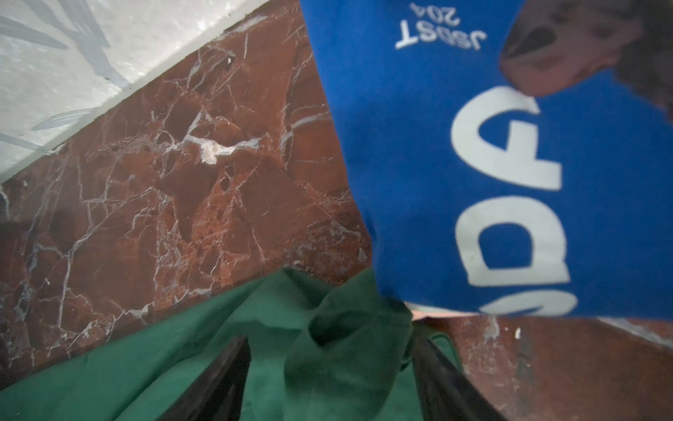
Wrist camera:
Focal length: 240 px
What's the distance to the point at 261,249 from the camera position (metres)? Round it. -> About 0.19 metres
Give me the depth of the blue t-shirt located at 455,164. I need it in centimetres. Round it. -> About 7 centimetres
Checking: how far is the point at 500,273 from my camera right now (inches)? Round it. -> About 3 inches
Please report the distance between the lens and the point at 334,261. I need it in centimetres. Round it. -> About 17 centimetres
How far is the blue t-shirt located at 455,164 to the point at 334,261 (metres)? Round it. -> About 0.11 metres
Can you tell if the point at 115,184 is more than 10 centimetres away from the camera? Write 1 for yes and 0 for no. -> 1
